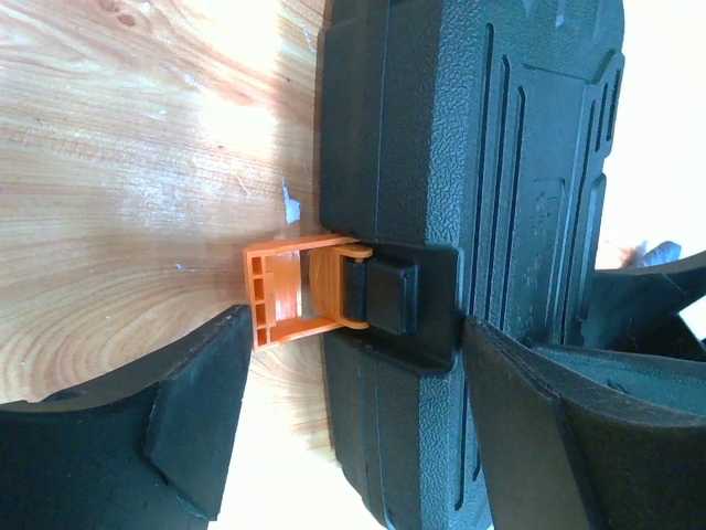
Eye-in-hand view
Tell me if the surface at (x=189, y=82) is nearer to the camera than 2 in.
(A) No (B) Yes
A
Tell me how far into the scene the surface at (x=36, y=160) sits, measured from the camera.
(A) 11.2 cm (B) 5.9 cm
A
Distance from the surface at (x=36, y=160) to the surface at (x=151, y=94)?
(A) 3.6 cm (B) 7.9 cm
A
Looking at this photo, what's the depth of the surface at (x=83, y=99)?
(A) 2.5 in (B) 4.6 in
B
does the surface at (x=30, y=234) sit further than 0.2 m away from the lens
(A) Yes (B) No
B
